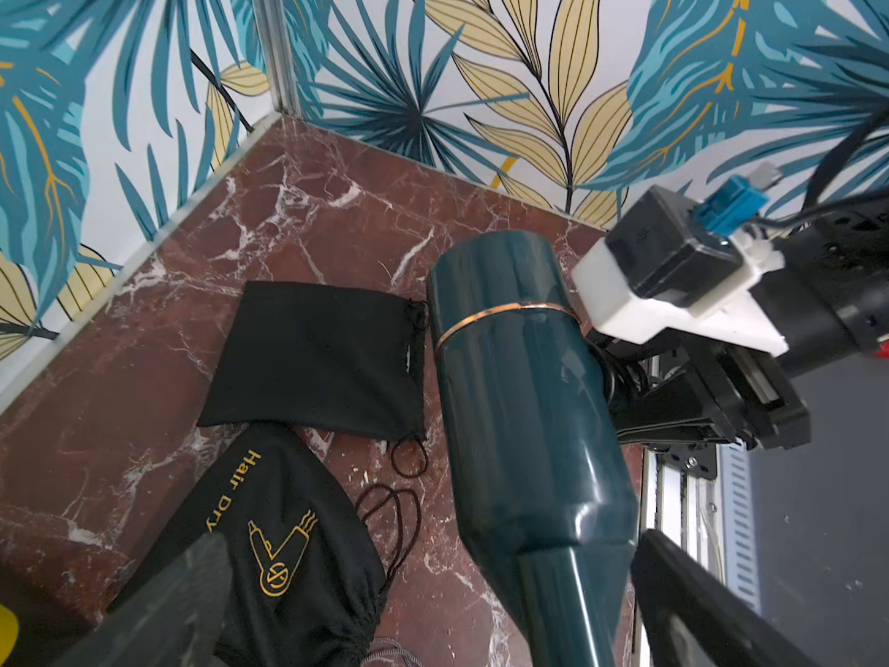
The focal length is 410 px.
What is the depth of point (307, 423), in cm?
44.4
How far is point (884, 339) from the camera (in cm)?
18.0
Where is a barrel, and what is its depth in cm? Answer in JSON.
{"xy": [518, 406], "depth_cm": 14.4}
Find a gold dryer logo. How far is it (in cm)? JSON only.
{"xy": [282, 558], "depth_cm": 36.8}
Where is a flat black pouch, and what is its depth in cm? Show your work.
Pixel: (321, 355)
Endpoints: (221, 352), (423, 368)
Span in pixels = √((423 - 221)² + (368 - 352)²) = 203 px
True span ≈ 24.3 cm
Depth = focal length × true span / span in pixels = 410 × 24.3 / 203 = 49.1 cm
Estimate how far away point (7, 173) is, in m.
0.42
